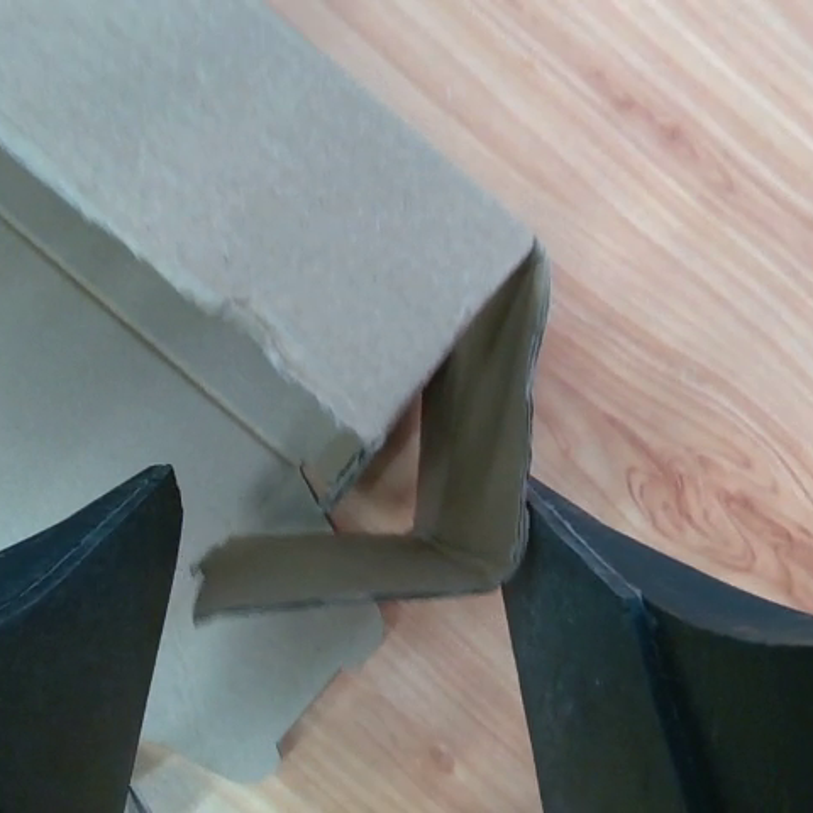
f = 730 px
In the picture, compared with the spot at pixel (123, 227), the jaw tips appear lower.
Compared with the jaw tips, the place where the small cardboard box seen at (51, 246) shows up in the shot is higher.
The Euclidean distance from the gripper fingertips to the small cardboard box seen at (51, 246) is 11.0 cm.
